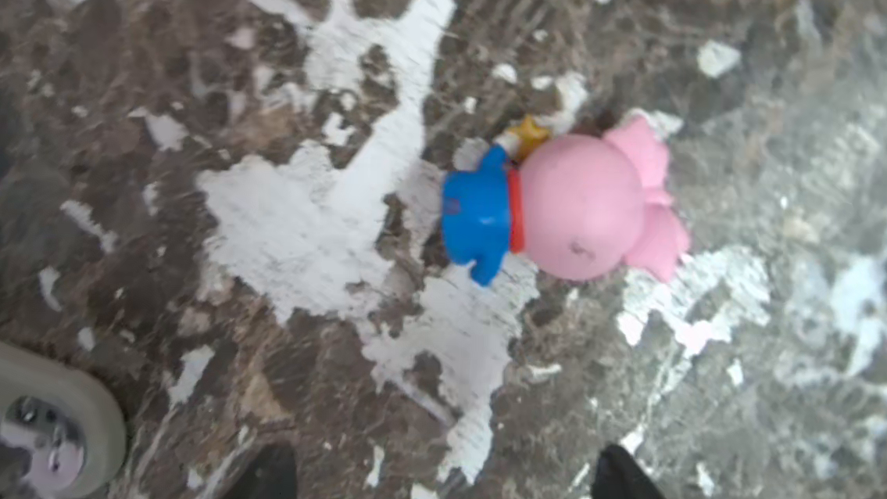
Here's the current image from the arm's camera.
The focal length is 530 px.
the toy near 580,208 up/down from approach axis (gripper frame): Up 3.5 centimeters.
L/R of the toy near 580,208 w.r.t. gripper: Right.
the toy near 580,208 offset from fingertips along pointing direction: 2.8 centimeters.
